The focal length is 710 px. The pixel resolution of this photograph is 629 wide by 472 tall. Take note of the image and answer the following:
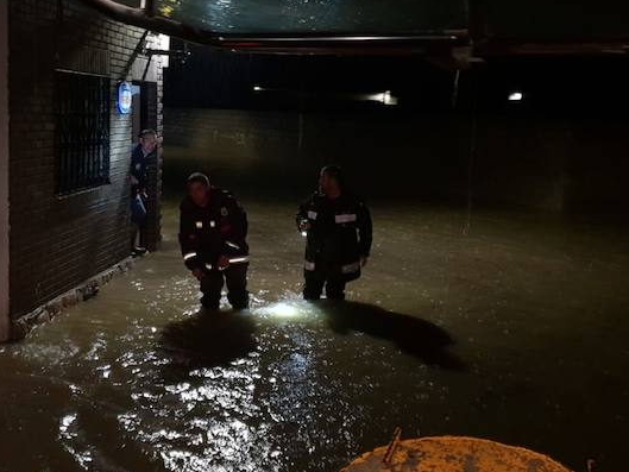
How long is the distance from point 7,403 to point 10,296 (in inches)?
56.3

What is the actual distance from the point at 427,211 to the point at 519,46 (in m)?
11.0

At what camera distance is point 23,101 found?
627 centimetres

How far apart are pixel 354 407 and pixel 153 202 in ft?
18.3

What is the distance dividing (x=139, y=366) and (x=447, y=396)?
8.40 feet

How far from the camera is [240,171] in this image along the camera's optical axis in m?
21.6

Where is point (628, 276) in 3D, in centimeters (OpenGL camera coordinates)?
(448, -58, -1023)

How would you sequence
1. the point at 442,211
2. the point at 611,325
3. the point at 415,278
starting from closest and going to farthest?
the point at 611,325 → the point at 415,278 → the point at 442,211

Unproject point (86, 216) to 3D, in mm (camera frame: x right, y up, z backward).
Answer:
(-2521, 210, -7759)

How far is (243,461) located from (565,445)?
89.5 inches

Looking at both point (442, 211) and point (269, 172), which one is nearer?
point (442, 211)

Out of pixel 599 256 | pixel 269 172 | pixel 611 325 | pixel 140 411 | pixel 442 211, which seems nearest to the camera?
pixel 140 411

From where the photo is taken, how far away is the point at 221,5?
5.45 metres

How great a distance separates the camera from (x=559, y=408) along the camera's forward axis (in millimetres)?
5621

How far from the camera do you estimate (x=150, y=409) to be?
5187 mm

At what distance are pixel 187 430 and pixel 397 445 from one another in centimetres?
240

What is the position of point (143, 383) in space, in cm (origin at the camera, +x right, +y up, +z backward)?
(-137, -118, -563)

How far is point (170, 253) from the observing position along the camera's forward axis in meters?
10.2

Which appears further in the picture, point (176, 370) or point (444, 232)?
point (444, 232)

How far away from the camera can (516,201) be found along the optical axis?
1748 centimetres

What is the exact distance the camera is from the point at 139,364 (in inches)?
236

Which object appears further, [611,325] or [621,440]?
[611,325]

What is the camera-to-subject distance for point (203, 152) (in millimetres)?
26623
